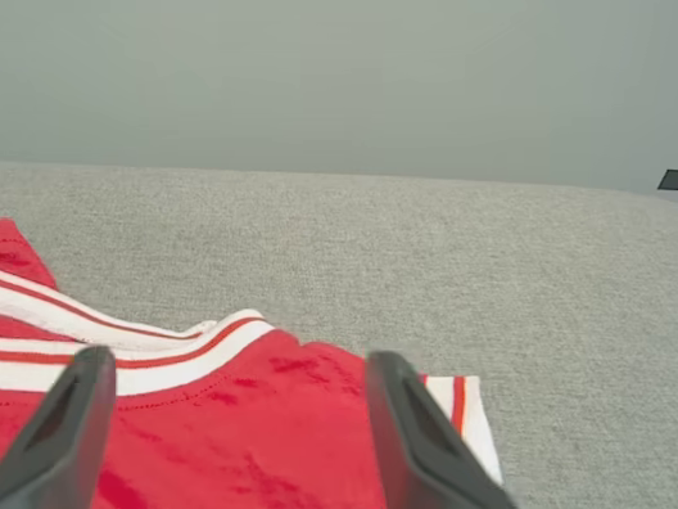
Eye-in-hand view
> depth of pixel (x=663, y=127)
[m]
About 0.594 m
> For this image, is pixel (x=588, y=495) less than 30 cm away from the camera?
Yes
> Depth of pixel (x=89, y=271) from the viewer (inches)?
About 10.0 in
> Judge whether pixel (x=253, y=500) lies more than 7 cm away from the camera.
Yes
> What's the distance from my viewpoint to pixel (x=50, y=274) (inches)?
About 9.7 in
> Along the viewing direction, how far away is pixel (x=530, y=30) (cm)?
About 53.7 cm
